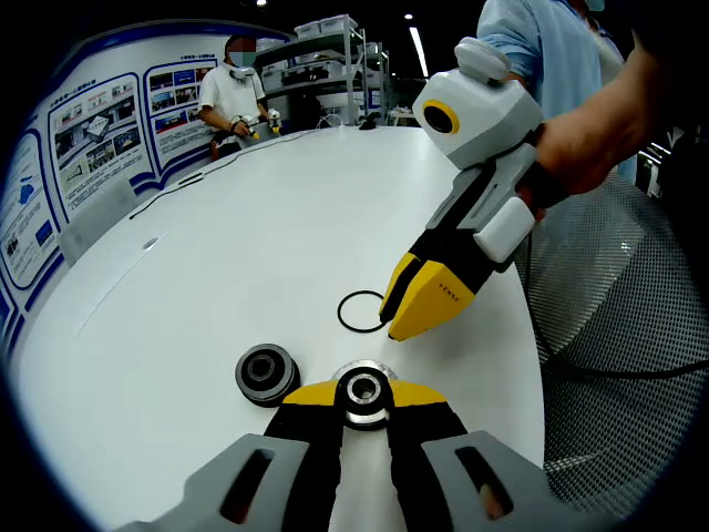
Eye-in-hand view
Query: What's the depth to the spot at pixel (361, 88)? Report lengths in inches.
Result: 93.5 inches.
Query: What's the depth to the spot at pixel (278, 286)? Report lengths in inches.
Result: 8.5 inches.
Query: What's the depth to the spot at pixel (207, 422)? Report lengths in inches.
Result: 4.4 inches.
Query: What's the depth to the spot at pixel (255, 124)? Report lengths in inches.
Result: 48.5 inches.
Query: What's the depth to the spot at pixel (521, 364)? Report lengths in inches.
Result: 5.4 inches.
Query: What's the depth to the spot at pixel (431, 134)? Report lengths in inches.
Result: 5.4 inches.
